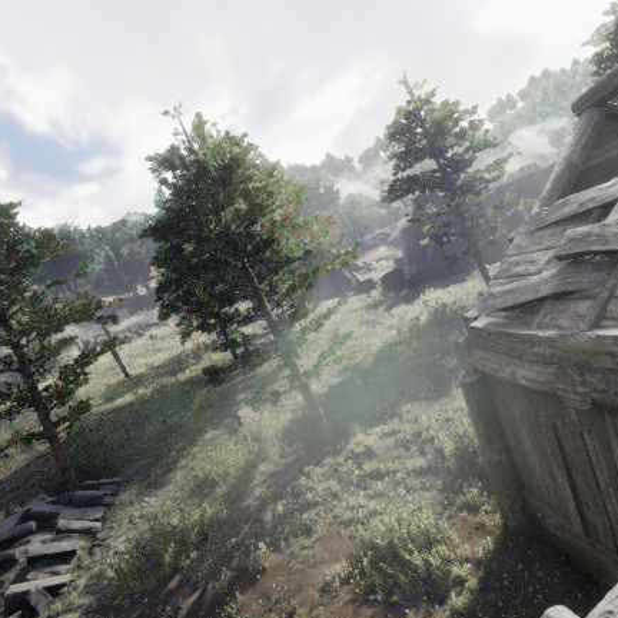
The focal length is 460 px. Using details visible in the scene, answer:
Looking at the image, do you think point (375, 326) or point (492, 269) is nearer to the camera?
point (375, 326)

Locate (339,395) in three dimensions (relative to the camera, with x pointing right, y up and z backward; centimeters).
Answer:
(111, -292, -1630)

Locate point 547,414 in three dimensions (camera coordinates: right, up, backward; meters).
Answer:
(3.16, -1.36, -6.08)

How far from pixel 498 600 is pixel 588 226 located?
5.31 meters

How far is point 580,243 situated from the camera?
18.1 ft

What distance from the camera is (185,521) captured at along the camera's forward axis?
11428mm

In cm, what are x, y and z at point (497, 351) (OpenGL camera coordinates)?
(274, -58, -660)

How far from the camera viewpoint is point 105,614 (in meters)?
10.2

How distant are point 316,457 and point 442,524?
15.5 feet

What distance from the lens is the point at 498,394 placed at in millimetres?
7164

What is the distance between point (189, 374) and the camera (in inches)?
1112

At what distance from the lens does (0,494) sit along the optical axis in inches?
765

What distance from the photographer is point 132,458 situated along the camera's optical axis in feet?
57.2

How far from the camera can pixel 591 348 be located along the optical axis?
4.76 metres

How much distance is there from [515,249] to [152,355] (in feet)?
114

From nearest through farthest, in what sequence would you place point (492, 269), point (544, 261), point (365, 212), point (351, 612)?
point (544, 261) < point (351, 612) < point (492, 269) < point (365, 212)

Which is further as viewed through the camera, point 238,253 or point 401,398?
point 401,398

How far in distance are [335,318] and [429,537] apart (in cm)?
2053

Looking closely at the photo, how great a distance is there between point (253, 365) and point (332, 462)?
3.15 meters

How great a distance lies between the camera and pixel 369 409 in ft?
45.0

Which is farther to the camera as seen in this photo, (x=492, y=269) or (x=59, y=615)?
(x=492, y=269)

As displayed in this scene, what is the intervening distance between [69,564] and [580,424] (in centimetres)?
1251

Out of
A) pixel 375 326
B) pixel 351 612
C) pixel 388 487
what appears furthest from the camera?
pixel 375 326
